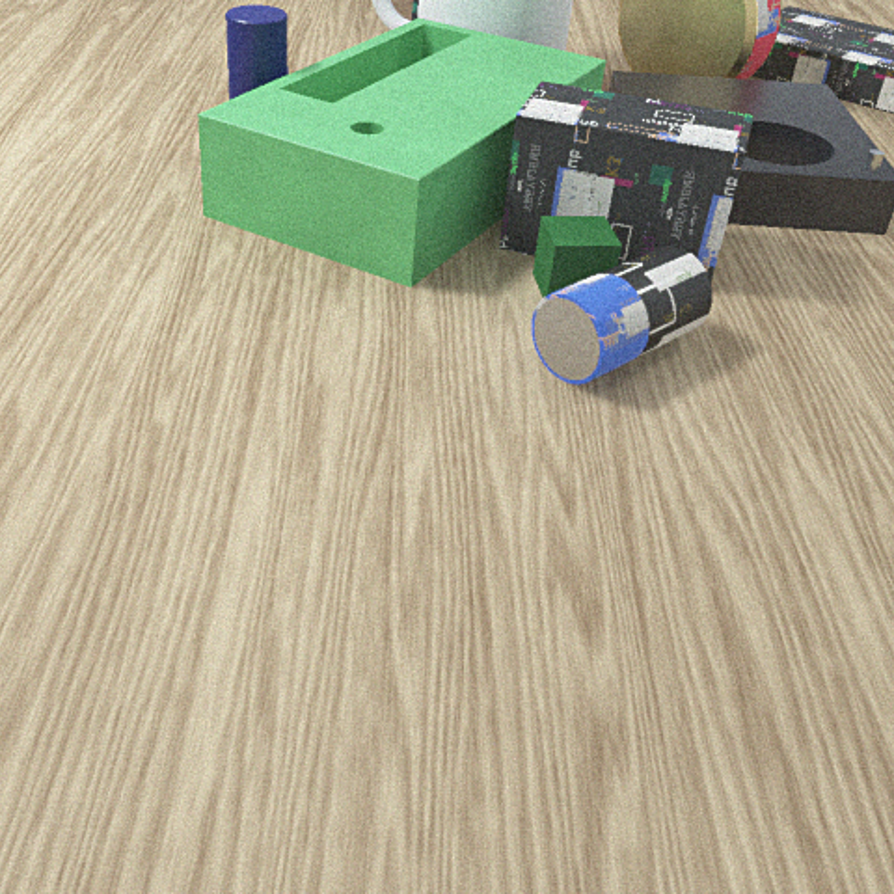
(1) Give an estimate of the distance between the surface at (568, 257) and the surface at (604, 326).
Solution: About 6.1 cm.
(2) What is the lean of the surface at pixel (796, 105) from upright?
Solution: About 90 deg.
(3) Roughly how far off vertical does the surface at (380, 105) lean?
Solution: About 90 deg.
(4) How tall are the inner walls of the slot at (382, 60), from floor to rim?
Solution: About 1.8 cm.
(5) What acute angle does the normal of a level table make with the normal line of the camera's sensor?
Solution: About 53 deg.
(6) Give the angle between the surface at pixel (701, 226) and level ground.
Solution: About 90 deg.
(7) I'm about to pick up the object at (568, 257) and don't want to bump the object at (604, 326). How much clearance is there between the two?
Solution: About 0.7 cm.
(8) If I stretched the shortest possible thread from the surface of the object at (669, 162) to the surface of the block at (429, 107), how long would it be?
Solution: About 0.4 cm.
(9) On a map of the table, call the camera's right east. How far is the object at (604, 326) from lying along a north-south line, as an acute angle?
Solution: About 43 deg.
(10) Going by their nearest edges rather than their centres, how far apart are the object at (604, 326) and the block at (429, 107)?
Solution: About 6.4 cm.
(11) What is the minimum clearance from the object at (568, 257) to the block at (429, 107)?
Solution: About 3.4 cm.
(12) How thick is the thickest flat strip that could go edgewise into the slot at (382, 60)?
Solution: About 2.9 cm.
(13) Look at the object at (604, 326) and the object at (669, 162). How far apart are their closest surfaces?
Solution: About 2.7 cm.
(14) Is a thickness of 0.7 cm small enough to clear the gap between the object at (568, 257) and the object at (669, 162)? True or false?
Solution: False.
